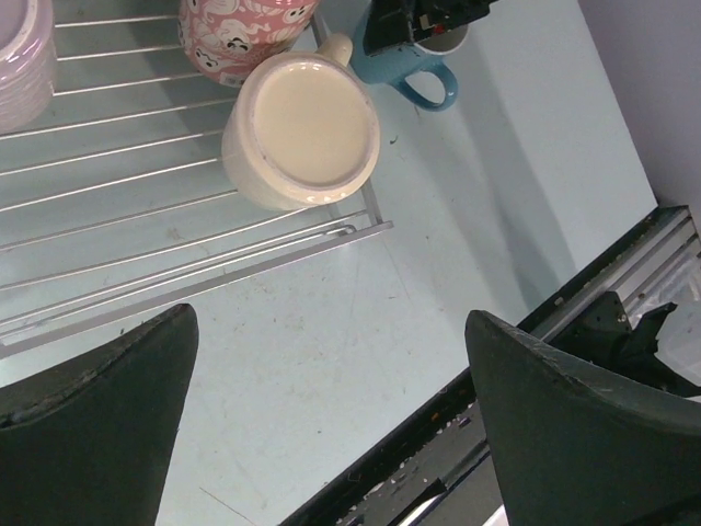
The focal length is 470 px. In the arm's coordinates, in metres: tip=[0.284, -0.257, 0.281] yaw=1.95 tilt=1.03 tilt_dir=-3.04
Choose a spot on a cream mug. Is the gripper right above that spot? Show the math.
Cream mug: pixel (300, 141)
Where the gripper would land: (198, 311)
Gap right in the picture ≈ 0.043 m
Gap up in the picture ≈ 0.112 m
Picture right, in the arm's axes = (cos(yaw), sin(yaw)) = (cos(1.95), sin(1.95)) = (-0.370, 0.929)
Picture up, in the arm's axes = (-sin(yaw), cos(yaw)) = (-0.929, -0.370)
Move = gap right * picture right + gap up * picture up = 0.043 * (-0.370, 0.929) + 0.112 * (-0.929, -0.370) = (-0.120, -0.001) m
New position = tip + move = (0.284, -0.257) + (-0.120, -0.001) = (0.164, -0.258) m
Length of the move = sqrt((-0.120)^2 + (-0.001)^2) = 0.120 m
Lined up (within 0.02 m)? 0.120 >= 0.02, so no
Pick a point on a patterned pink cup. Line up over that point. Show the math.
Patterned pink cup: pixel (236, 32)
Where the gripper would land: (198, 311)
Gap right in the picture ≈ 0.002 m
Gap up in the picture ≈ 0.181 m
Picture right, in the arm's axes = (cos(yaw), sin(yaw)) = (cos(1.95), sin(1.95)) = (-0.370, 0.929)
Picture up, in the arm's axes = (-sin(yaw), cos(yaw)) = (-0.929, -0.370)
Move = gap right * picture right + gap up * picture up = 0.002 * (-0.370, 0.929) + 0.181 * (-0.929, -0.370) = (-0.169, -0.065) m
New position = tip + move = (0.284, -0.257) + (-0.169, -0.065) = (0.115, -0.322) m
Length of the move = sqrt((-0.169)^2 + (-0.065)^2) = 0.181 m
Lined up already (within 0.02 m)? 0.181 >= 0.02, so no
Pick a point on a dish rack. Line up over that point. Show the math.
Dish rack: pixel (87, 221)
Where the gripper would land: (198, 311)
Gap right in the picture ≈ -0.087 m
Gap up in the picture ≈ 0.071 m
Picture right, in the arm's axes = (cos(yaw), sin(yaw)) = (cos(1.95), sin(1.95)) = (-0.370, 0.929)
Picture up, in the arm's axes = (-sin(yaw), cos(yaw)) = (-0.929, -0.370)
Move = gap right * picture right + gap up * picture up = -0.087 * (-0.370, 0.929) + 0.071 * (-0.929, -0.370) = (-0.034, -0.107) m
New position = tip + move = (0.284, -0.257) + (-0.034, -0.107) = (0.250, -0.364) m
Length of the move = sqrt((-0.034)^2 + (-0.107)^2) = 0.112 m
Lined up already (within 0.02 m)? 0.112 >= 0.02, so no
